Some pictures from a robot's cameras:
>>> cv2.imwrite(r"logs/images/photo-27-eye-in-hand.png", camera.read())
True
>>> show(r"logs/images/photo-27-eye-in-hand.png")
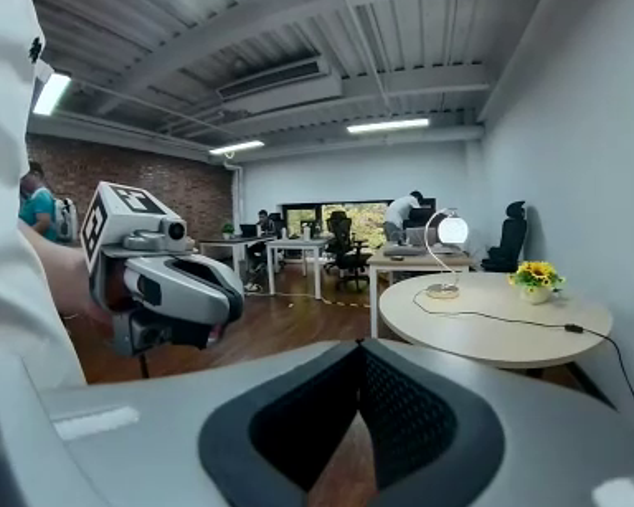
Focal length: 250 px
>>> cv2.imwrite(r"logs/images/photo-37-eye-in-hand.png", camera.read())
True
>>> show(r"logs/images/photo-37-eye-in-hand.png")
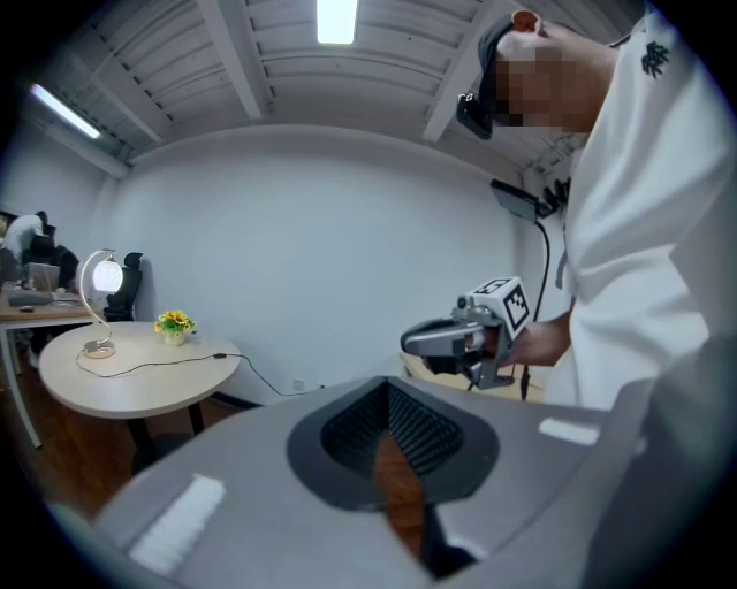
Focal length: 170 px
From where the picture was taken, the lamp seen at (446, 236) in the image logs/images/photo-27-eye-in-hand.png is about 3 feet away.
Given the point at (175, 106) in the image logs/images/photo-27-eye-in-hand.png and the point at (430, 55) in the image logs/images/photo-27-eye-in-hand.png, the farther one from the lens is the point at (175, 106) in the image logs/images/photo-27-eye-in-hand.png.
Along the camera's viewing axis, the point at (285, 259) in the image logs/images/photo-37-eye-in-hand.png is 4 feet out.
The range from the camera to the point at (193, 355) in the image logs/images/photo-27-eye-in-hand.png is 7 feet.
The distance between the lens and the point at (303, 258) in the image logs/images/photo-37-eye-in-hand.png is 4 feet.
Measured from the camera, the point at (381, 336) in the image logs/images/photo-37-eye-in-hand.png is 4 feet away.
